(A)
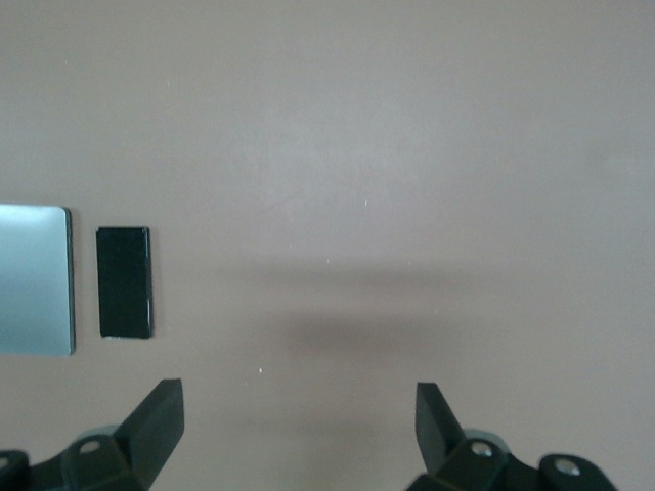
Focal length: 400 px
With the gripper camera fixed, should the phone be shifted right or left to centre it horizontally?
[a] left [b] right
b
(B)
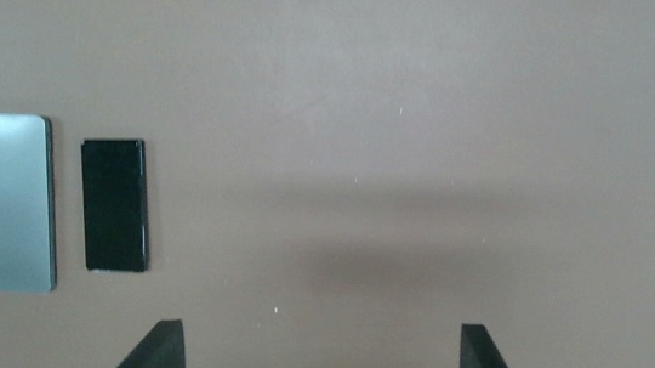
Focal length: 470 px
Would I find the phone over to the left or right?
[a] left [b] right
a
